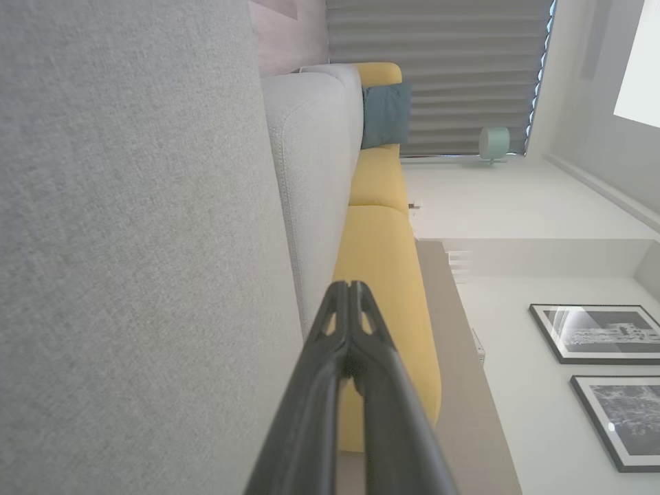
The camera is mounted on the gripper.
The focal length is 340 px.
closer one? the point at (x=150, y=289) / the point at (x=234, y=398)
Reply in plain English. The point at (x=150, y=289) is closer to the camera.
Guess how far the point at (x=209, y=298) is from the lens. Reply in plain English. Depth: 24 centimeters.
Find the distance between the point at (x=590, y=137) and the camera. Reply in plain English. Close to 287 centimeters.
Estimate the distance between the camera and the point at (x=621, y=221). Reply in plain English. Maybe 214 centimeters.
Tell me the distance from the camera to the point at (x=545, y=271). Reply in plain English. The camera is 209 centimeters from the point at (x=545, y=271).
